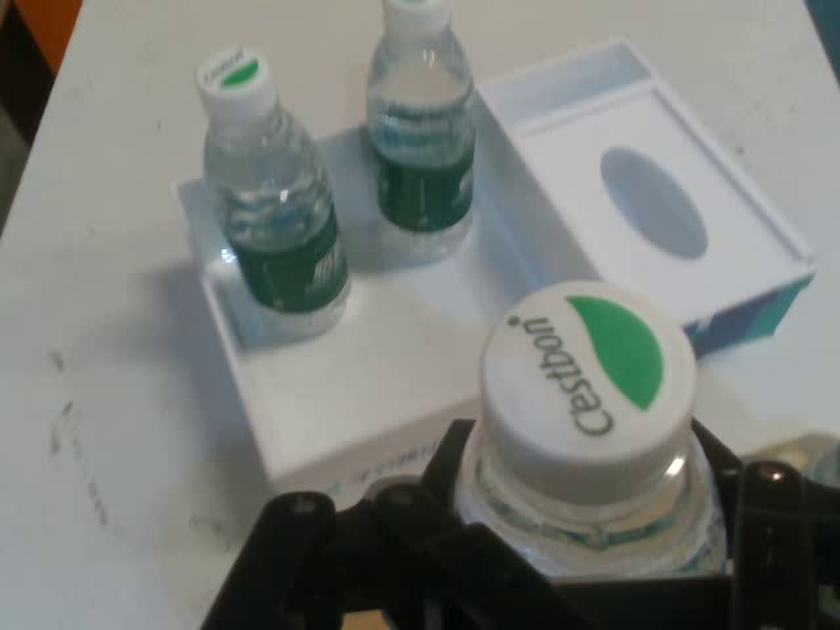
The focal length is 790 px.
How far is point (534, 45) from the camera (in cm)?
62.8
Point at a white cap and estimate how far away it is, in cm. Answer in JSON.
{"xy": [238, 91], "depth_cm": 34.2}
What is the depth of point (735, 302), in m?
0.41
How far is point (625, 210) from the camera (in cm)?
45.0
